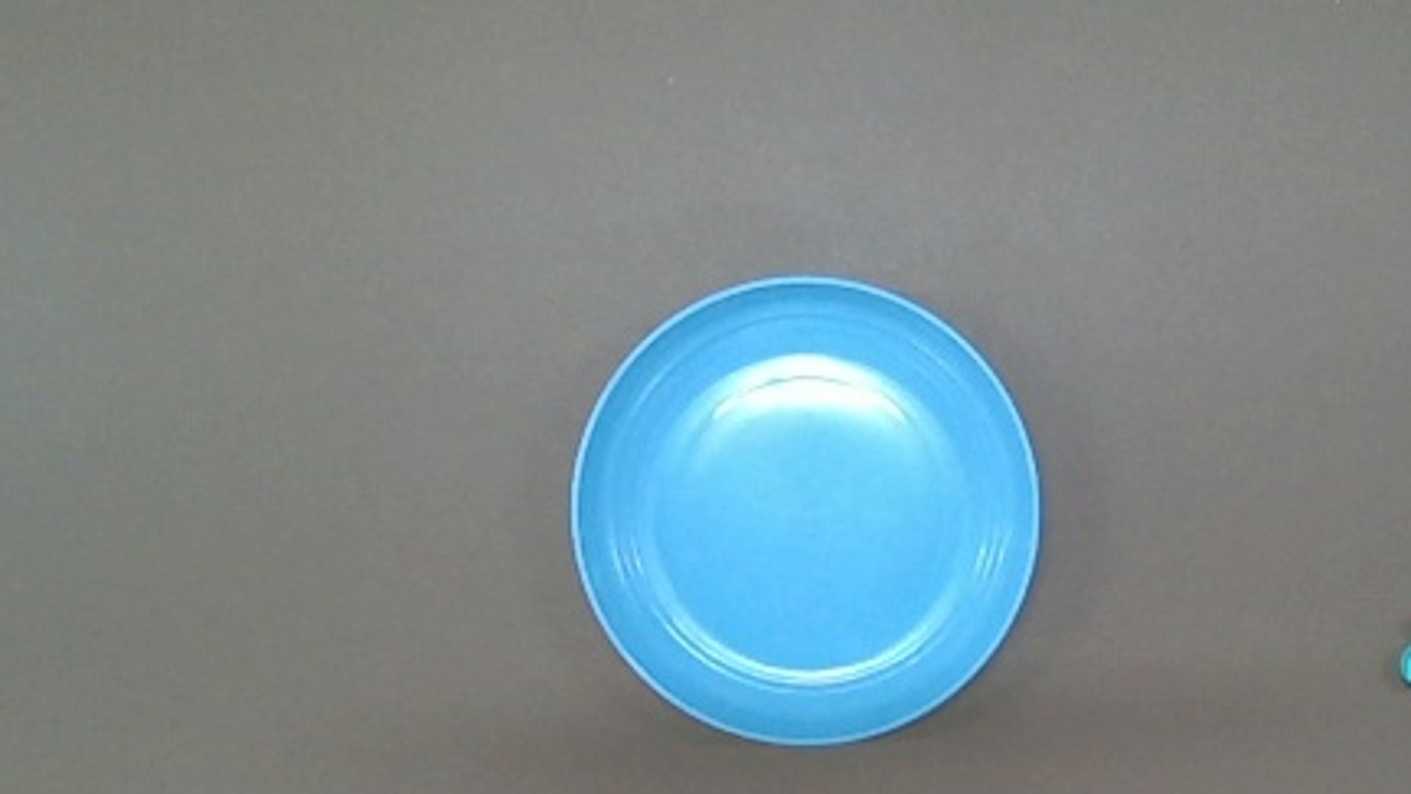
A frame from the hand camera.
Could you tell me the width of the blue plate?
A. 22.7 in B. 7.7 in C. 38.9 in D. 13.2 in
Answer:
B
distance camera the blue plate
A. 21.7 in B. 10.0 in
Answer:
A
